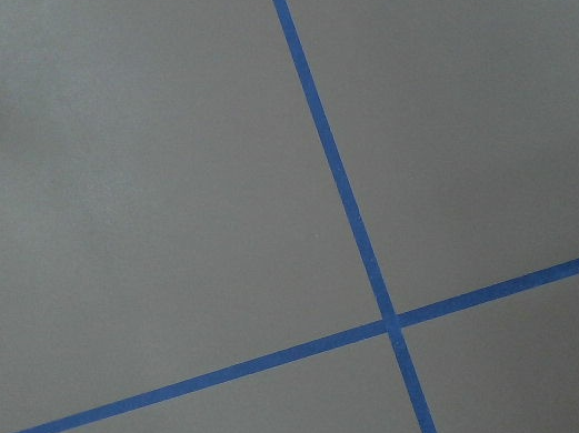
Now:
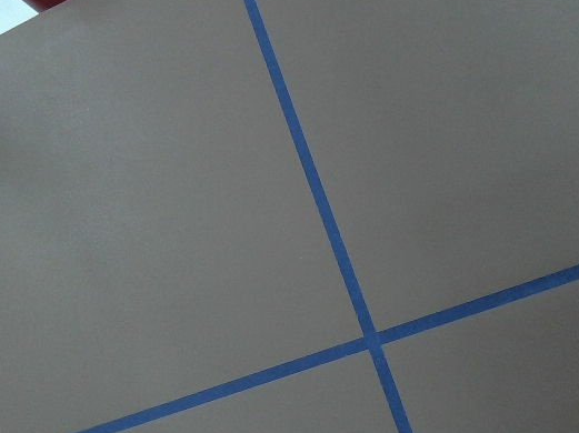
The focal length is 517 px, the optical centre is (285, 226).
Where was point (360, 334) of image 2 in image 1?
[379, 317]
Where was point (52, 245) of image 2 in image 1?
[52, 218]
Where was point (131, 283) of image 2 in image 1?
[135, 259]
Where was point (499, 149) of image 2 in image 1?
[532, 122]
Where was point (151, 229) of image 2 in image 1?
[157, 202]
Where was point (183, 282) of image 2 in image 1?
[191, 259]
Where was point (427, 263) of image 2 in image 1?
[451, 243]
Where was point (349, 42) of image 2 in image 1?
[372, 5]
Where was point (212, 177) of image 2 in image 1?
[223, 147]
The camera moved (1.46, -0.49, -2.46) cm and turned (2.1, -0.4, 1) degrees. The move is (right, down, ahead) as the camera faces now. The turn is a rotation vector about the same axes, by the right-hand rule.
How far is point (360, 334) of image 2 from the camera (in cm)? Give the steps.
In image 1: (379, 317)
Lens distortion: small
Corrected for the turn = (379, 317) rotated by (-2.1, 0.4, -1) degrees = (385, 335)
Disparity in x = 385 - 360 = 25 px
Pixels from centre = 385 - 285 = 100 px
Depth = (focal length * move right - pixels from centre * move ahead) / disparity = (517 * 1.46 - 100 * (-2.46)) / 25 = (754.82 - (-246)) / 25 = 1000.82 / 25 = 40.0 cm
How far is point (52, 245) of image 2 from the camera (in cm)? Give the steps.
In image 1: (52, 218)
Lens distortion: small
Corrected for the turn = (52, 218) rotated by (-2.1, 0.4, -1) degrees = (56, 241)
Disparity in x = 56 - 52 = 4 px, too small to triangulate
Estimated depth ~ 47.4 cm
